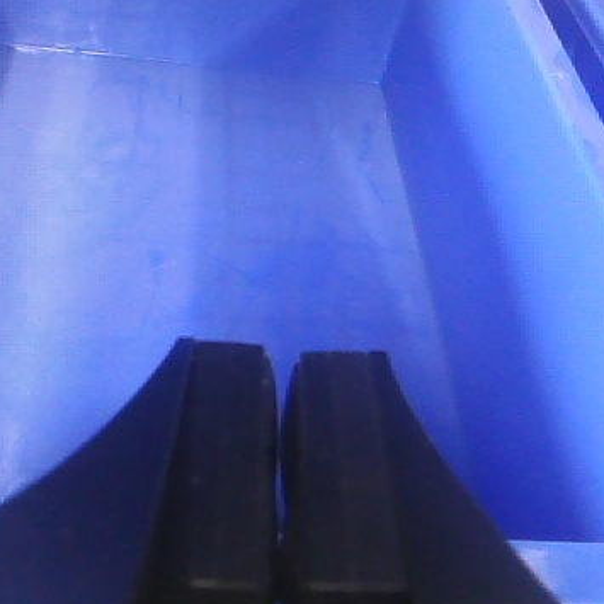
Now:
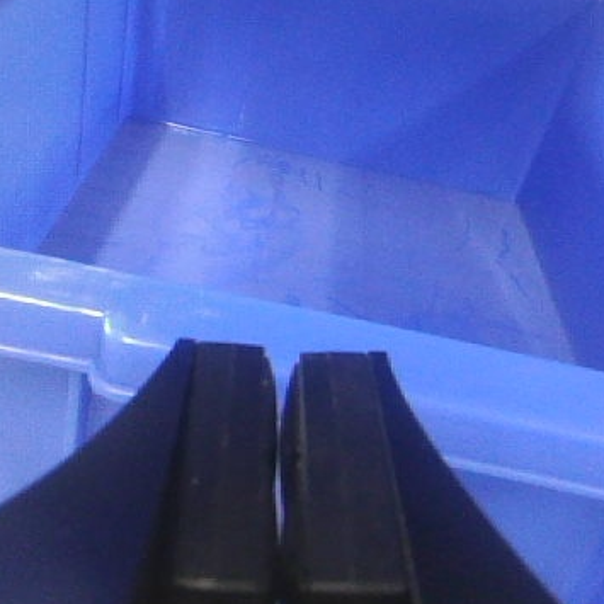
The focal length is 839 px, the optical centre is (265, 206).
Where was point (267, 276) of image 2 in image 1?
[131, 230]
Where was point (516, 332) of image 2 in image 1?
[372, 251]
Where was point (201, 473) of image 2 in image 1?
on the gripper
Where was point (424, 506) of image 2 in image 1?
on the gripper
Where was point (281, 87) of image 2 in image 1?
out of view
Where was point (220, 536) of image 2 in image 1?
on the gripper
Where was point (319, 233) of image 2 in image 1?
[181, 164]
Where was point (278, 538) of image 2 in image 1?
on the gripper
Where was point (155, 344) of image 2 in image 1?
out of view
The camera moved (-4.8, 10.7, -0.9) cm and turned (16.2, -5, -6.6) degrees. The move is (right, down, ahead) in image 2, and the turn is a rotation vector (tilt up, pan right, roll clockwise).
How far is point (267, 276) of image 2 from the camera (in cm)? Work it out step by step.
In image 1: (131, 230)
Lens distortion: small
Without the rotation = (131, 230) rotated by (-16.2, 5, 6.6) degrees = (185, 462)
Disparity in y = 462 - 276 = 186 px
Pixels from centre = 462 - 206 = 256 px
Depth = (focal length * move down - pixels from centre * move ahead) / disparity = (839 * 10.7 - 256 * (-0.9)) / 186 = (8977.3 - (-230.4)) / 186 = 9207.7 / 186 = 49.5 cm
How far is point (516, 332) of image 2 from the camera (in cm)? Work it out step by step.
In image 1: (372, 251)
Lens distortion: small
Without the rotation = (372, 251) rotated by (-16.2, 5, 6.6) degrees = (436, 519)
Disparity in y = 519 - 332 = 187 px
Pixels from centre = 519 - 206 = 313 px
Depth = (focal length * move down - pixels from centre * move ahead) / disparity = (839 * 10.7 - 313 * (-0.9)) / 187 = (8977.3 - (-281.7)) / 187 = 9259 / 187 = 49.5 cm
